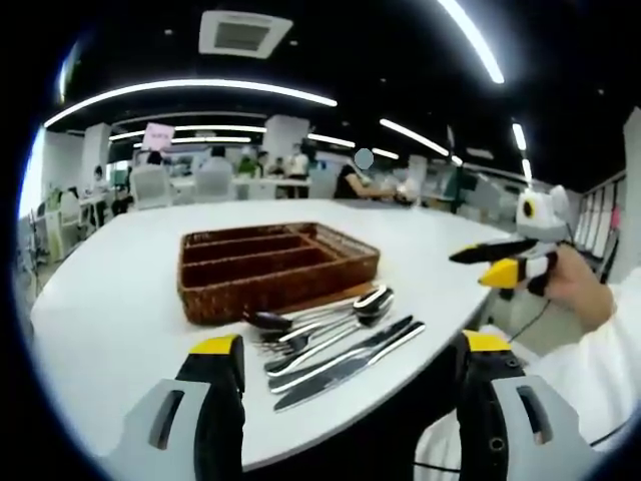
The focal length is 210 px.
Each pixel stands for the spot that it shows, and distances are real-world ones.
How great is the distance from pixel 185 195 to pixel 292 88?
2.40 metres

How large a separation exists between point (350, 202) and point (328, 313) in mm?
1186

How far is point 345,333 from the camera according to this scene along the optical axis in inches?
9.91

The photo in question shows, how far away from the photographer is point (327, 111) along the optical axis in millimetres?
3722

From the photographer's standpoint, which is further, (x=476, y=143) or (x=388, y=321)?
(x=476, y=143)

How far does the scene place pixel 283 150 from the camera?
384.4 cm

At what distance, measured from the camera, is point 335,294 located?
33.6 cm

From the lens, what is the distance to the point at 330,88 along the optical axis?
9.547ft

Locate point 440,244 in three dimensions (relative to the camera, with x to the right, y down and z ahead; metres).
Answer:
(0.367, -0.007, 0.703)

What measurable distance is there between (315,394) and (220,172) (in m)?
2.27

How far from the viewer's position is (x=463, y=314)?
302 mm

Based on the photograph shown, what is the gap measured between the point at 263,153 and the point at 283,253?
405.4 cm

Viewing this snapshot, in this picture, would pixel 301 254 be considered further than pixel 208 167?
No

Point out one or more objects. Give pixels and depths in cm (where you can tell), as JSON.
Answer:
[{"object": "brown wicker tray", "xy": [281, 264], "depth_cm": 36.3}, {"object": "white table", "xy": [110, 301]}]

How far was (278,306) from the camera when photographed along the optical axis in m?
0.28

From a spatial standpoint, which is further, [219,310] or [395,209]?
[395,209]

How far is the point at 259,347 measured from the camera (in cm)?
20.6

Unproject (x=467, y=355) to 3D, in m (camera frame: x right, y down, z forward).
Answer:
(0.059, 0.050, 0.075)
